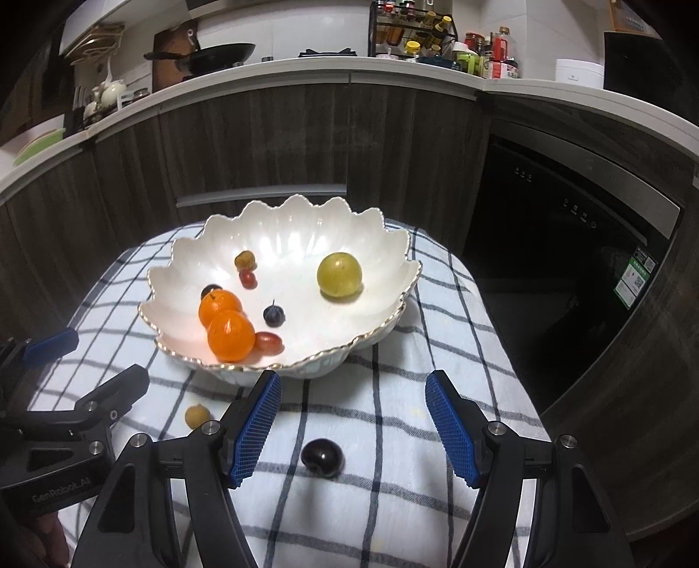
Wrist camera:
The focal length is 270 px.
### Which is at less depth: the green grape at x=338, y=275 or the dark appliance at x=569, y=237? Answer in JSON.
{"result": "green grape"}

